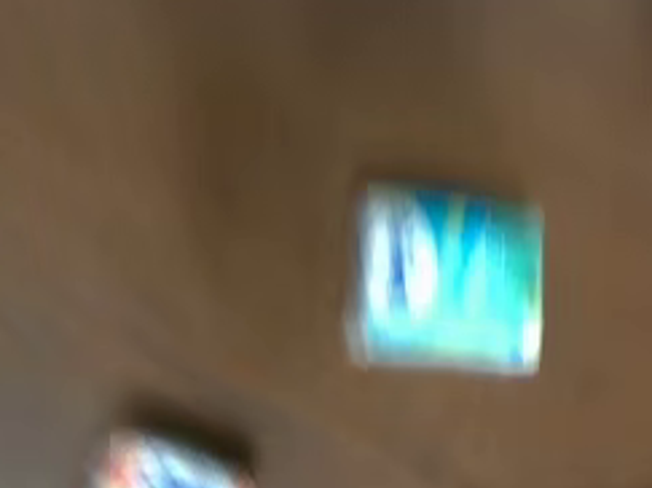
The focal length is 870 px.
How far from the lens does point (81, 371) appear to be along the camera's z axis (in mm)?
320

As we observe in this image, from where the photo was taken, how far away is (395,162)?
364 mm

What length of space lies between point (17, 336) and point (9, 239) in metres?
0.035

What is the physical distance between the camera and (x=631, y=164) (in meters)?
0.394

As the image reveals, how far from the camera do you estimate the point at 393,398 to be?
34.8 centimetres

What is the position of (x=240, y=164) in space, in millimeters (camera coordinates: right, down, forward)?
(-33, -31, 347)

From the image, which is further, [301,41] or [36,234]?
[301,41]

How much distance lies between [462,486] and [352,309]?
8.5 cm

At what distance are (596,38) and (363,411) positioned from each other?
0.204 m

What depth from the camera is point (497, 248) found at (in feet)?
1.096

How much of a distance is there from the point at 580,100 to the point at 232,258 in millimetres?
176

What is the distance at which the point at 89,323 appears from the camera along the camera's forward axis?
0.324m

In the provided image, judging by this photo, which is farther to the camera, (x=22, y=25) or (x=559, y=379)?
(x=559, y=379)

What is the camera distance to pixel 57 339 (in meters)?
0.320

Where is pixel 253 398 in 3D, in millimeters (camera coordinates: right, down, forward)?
(-27, 59, 334)

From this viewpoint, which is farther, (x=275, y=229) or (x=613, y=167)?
(x=613, y=167)

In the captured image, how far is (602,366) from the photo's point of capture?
1.227 ft

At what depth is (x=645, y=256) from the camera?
1.275 ft

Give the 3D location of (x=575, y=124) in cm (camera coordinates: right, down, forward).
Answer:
(11.4, -5.4, 39.0)

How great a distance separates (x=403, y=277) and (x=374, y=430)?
0.066 metres

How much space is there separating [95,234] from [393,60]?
14.3 cm
